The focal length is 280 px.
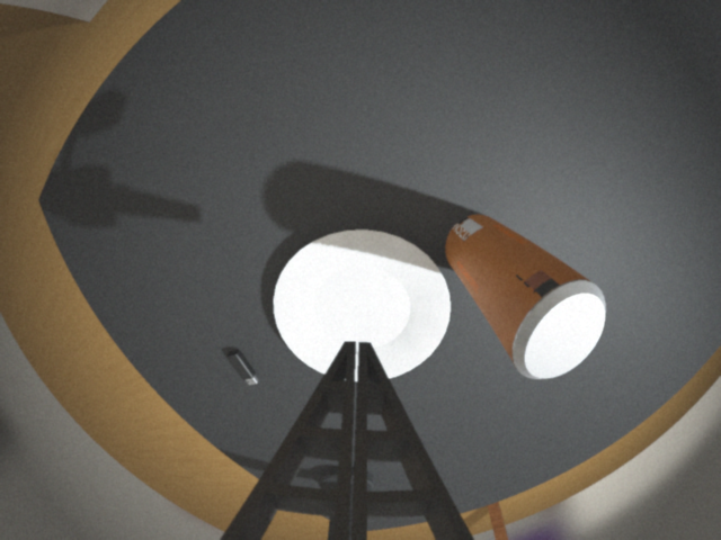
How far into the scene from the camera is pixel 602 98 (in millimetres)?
158

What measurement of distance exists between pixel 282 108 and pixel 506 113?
0.571 ft

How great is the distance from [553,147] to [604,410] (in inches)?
18.19

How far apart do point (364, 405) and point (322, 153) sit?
0.178m

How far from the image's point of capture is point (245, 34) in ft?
0.515

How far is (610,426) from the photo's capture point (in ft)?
1.144

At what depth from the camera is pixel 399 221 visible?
0.216 metres

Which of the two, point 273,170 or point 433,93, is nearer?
point 433,93

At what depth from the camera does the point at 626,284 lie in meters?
0.229

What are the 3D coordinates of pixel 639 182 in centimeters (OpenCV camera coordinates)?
(29.6, -9.3, 18.4)

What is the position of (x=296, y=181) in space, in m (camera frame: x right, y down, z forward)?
(-0.049, -0.068, 0.206)

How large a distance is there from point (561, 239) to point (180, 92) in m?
0.365

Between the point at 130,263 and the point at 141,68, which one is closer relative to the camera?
the point at 141,68

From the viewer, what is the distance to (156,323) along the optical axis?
0.877 ft

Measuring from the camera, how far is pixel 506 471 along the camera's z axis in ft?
1.247

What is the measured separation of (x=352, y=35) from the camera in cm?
16.0
